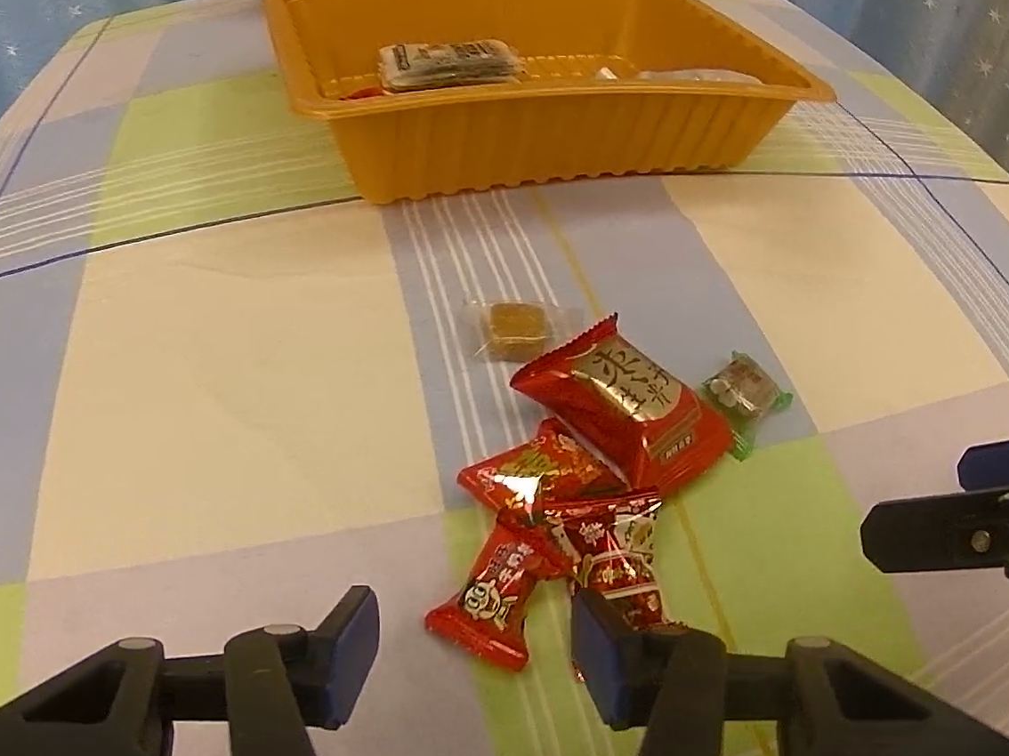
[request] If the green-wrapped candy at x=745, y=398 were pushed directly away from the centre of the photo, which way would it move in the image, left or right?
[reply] right
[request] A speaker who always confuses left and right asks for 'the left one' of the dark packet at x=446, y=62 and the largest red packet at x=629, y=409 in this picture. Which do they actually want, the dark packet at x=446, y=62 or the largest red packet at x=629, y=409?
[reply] the largest red packet
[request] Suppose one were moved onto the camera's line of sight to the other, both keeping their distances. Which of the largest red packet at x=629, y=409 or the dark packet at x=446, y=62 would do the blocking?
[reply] the largest red packet
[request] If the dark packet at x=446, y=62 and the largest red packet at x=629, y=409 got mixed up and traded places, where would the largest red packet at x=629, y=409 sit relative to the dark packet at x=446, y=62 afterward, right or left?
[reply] left
